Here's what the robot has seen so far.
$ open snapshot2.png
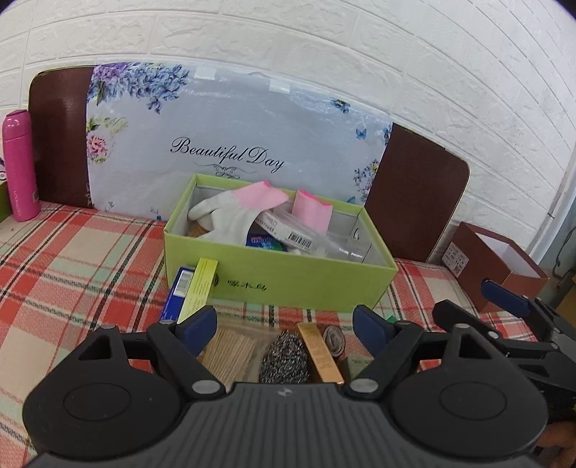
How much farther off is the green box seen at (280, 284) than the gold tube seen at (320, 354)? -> 0.056 m
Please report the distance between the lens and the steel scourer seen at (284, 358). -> 0.240 m
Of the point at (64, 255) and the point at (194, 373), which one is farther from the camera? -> the point at (64, 255)
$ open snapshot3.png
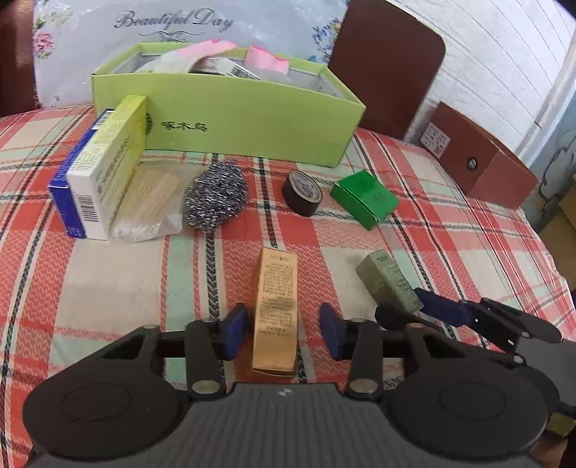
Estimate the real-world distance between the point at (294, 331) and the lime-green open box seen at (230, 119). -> 0.207 m
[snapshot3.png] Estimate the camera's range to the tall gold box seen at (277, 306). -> 0.141 m
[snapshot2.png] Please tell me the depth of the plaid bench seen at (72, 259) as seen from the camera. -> 0.288 m
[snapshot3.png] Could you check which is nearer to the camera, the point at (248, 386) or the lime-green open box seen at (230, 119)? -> the point at (248, 386)
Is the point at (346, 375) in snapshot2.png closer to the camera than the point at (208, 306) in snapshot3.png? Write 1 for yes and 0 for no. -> 0
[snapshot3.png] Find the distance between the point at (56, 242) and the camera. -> 0.155 m
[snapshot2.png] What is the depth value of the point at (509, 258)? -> 0.571 m
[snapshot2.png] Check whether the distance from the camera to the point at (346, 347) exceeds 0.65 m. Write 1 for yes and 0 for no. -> 0
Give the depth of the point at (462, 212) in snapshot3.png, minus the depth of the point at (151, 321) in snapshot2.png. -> 0.095 m
